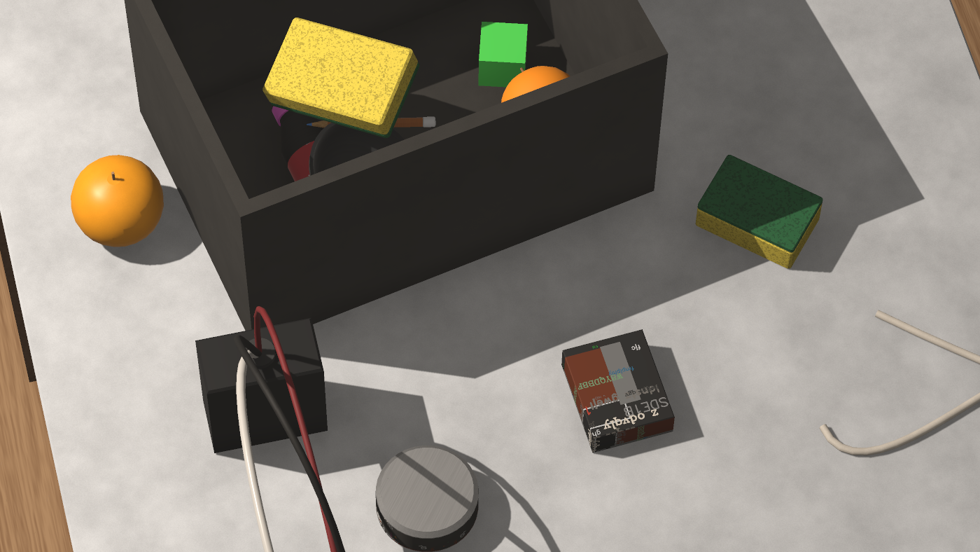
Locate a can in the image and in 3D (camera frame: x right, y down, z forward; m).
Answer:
[427, 498], at (-0.052, 0.183, 2.870)

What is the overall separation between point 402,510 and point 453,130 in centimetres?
31.5

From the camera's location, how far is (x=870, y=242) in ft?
9.956

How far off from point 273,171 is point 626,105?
0.343 meters

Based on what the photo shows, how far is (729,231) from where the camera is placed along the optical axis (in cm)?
301.7

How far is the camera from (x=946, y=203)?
3.055 meters

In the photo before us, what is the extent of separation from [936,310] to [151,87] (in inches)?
27.53

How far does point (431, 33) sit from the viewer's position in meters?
3.132

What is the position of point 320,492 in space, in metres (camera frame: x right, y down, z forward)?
(-0.124, 0.158, 2.550)

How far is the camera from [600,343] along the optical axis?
2.951 metres

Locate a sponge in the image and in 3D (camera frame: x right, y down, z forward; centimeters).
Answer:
(341, 77), at (-12.6, -16.8, 295.3)

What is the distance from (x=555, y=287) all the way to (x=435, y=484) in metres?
0.232

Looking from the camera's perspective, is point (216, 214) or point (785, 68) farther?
point (785, 68)

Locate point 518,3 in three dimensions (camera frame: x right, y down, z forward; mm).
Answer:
(26, -245, 3149)

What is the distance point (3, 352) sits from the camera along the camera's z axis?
402.1cm

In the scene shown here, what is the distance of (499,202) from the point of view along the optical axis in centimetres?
295.2

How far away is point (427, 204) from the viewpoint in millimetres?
2901

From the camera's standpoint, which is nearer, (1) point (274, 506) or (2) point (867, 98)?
(1) point (274, 506)
